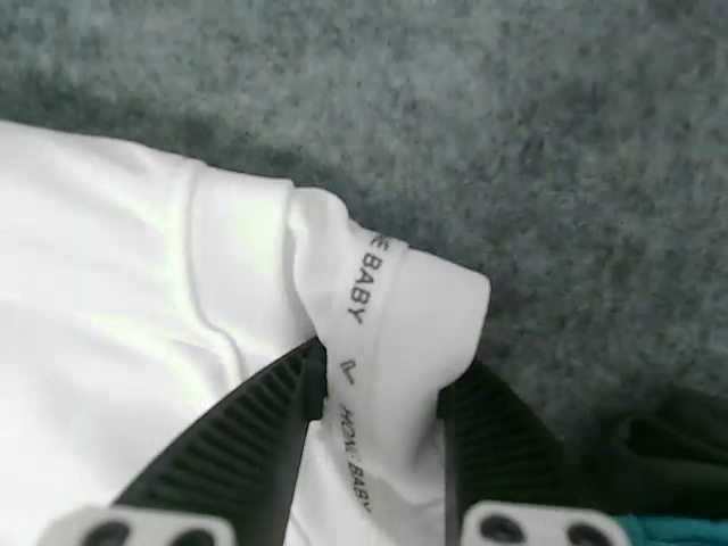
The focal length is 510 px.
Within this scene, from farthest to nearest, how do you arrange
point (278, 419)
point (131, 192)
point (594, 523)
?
point (131, 192)
point (278, 419)
point (594, 523)

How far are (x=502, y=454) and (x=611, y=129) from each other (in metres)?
0.090

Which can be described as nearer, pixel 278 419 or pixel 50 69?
pixel 278 419

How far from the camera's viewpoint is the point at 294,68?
0.425 feet

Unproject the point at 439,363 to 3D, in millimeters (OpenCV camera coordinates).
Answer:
(15, 21, 117)

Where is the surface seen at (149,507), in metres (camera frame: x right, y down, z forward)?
(-0.034, 0.035, 0.078)

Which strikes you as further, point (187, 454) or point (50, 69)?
point (50, 69)

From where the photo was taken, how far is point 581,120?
13.3cm

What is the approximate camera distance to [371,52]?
129 mm

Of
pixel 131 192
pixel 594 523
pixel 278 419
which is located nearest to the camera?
pixel 594 523

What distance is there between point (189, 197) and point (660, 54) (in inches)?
4.81

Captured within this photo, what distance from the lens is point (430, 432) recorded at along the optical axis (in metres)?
0.124

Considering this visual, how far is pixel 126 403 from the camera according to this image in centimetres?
13.7

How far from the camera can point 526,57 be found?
0.129 m

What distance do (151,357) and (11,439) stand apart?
0.043 metres

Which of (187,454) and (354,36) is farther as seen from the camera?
(354,36)

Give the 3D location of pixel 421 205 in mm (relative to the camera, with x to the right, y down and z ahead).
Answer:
(13, -18, 137)

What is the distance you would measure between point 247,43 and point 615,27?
0.092 m

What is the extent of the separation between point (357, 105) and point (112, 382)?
0.097 m

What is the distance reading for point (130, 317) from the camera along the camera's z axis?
13.3cm

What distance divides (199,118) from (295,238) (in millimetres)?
41

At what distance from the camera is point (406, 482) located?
0.422ft

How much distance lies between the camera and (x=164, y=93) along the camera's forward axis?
13.0 centimetres
